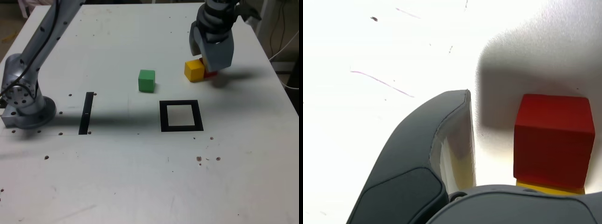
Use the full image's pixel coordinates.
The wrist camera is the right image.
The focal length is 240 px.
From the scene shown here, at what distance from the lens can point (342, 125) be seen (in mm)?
250

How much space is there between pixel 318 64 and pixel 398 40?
0.092 metres

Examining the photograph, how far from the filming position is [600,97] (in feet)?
0.454

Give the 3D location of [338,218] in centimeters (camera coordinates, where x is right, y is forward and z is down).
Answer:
(-17.6, 37.2, 16.5)

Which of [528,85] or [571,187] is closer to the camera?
[571,187]

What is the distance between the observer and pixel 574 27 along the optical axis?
4.95 inches

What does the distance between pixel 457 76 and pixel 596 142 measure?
0.106m

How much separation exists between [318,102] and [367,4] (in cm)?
12.6

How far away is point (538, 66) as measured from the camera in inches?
5.66

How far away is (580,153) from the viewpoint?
118 mm

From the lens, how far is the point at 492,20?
14.2 cm

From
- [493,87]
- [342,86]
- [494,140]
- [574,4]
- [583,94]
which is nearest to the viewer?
[574,4]

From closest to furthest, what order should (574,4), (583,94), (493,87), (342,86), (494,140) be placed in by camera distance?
(574,4), (583,94), (493,87), (494,140), (342,86)

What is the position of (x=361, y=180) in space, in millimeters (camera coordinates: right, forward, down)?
(-109, 290, 83)

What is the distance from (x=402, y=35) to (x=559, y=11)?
0.104 metres

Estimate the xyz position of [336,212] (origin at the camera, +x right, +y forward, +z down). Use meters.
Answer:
(-0.175, 0.364, 0.152)

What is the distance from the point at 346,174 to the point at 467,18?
0.802 feet

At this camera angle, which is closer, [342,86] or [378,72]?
[378,72]

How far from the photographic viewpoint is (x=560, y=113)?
13.0 cm

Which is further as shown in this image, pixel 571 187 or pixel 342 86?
pixel 342 86

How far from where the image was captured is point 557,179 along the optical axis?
0.131m

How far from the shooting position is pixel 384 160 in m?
0.081
